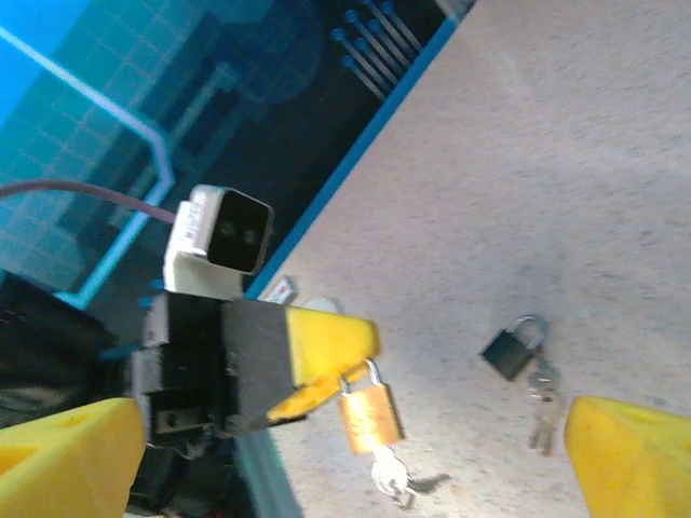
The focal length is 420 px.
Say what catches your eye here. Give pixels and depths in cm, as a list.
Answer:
- small brass padlock [367,414]: 17.8 cm

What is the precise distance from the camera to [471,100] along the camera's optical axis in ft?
1.77

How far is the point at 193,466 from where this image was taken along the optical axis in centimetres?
44.2

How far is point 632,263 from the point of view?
28.9 cm

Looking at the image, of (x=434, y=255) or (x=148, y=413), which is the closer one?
(x=148, y=413)

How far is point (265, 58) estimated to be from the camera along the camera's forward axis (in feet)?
2.12

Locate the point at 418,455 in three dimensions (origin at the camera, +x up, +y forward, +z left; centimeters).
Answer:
(-15.2, 33.1, -5.6)

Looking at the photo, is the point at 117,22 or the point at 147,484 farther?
the point at 117,22

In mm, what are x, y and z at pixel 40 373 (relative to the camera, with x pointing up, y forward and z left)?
(-55, 207, 152)

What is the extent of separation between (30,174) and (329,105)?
0.45 m

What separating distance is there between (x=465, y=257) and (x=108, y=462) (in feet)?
1.20

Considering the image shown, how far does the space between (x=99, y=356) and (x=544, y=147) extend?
406 millimetres

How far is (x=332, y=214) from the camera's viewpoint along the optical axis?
25.72 inches

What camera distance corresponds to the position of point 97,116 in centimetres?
58.0

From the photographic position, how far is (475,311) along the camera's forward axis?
1.196ft

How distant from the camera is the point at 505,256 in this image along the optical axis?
371 mm

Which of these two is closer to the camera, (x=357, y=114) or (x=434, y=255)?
(x=434, y=255)

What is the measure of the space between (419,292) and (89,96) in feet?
1.69
